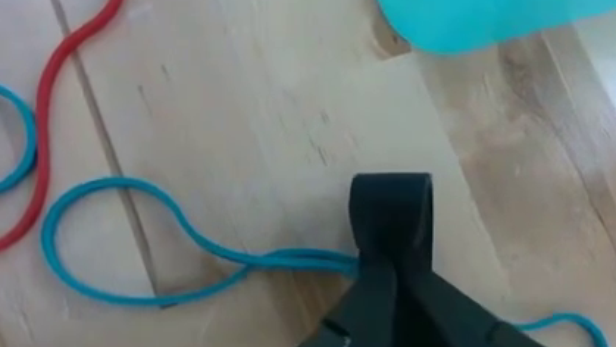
Now find how far the spot at (x=18, y=147) is from the spot at (x=319, y=16).
(A) 54 mm
(B) 84 mm
Answer: (B) 84 mm
How far away does the spot at (x=340, y=88) sit from the point where this was shot?
(A) 265 mm
(B) 519 mm
(C) 135 mm
Answer: (C) 135 mm
how far apart the spot at (x=568, y=266) and the spot at (x=340, y=88)
(A) 157 mm
(B) 560 mm
(C) 83 mm
(D) 297 mm
Answer: (C) 83 mm
Distance between the spot at (x=240, y=41) and the spot at (x=546, y=296) please
(A) 111 mm
(B) 425 mm
(C) 217 mm
(D) 833 mm
Answer: (A) 111 mm
Along the viewing direction, how far away is the spot at (x=240, y=41)?
(A) 64 mm
(B) 135 mm
(C) 286 mm
Answer: (B) 135 mm
What depth does the camera see the spot at (x=546, y=296) at?
(A) 128 mm
(B) 775 mm
(C) 425 mm
(D) 233 mm
Answer: (A) 128 mm
